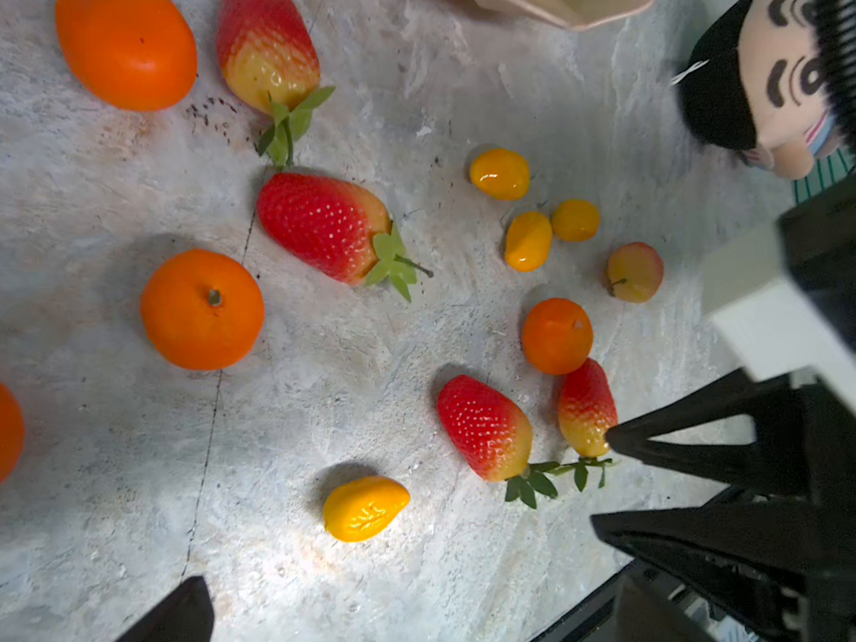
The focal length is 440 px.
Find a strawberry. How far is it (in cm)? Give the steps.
Pixel: (322, 216)
Endpoints: (265, 186), (416, 271)
Size in the image = sqrt((416 - 265)^2 + (271 - 186)^2) = 173 px
True size ≈ 7.6 cm
Depth = focal length * true size / size in the image = 440 * 7.6 / 173 = 19.3 cm
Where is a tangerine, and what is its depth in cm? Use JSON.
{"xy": [201, 302], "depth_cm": 15.2}
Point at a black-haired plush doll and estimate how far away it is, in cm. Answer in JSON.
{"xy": [749, 84], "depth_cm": 33.7}
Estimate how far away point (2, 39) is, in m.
0.151
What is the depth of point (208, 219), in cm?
18.2
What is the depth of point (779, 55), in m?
0.326
